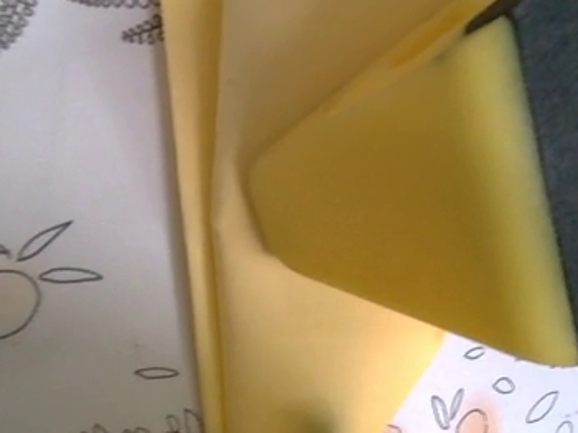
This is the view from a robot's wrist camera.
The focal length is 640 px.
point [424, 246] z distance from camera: 7 cm.
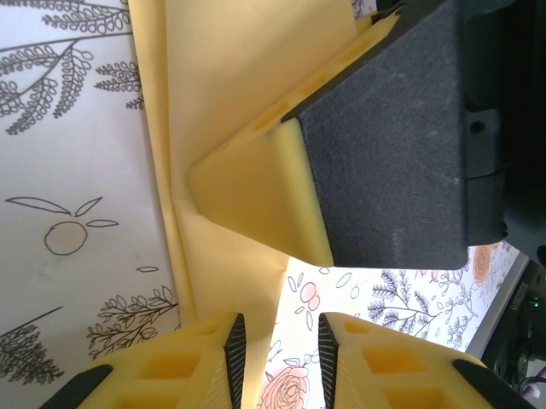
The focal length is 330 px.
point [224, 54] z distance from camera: 8 cm.
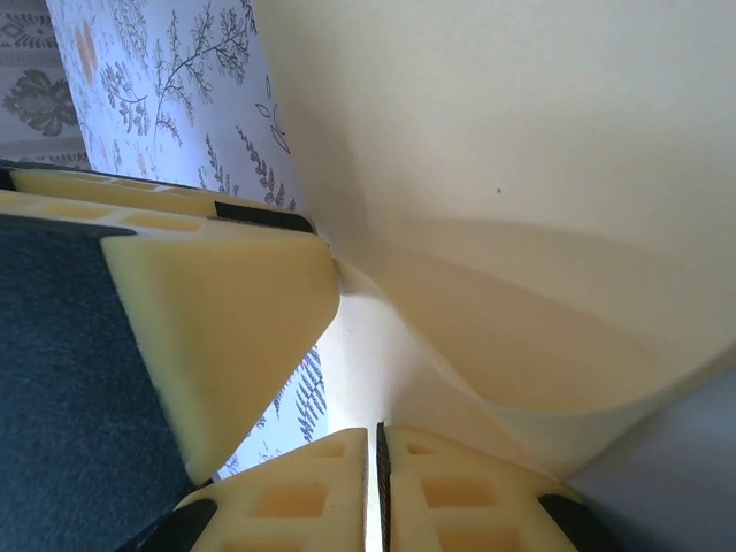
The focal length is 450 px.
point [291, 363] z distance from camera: 7 cm.
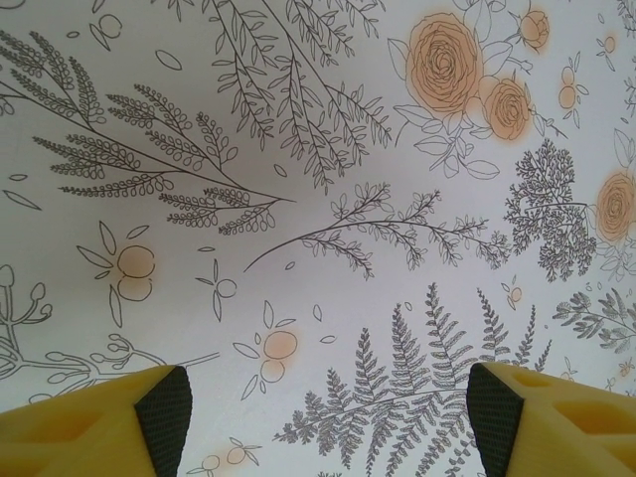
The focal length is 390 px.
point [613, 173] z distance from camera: 22 cm.
